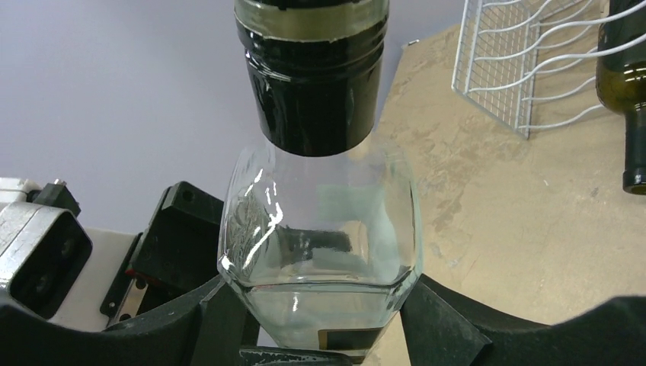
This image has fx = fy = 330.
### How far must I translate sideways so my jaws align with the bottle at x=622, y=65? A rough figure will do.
My estimate is 0.28 m right.

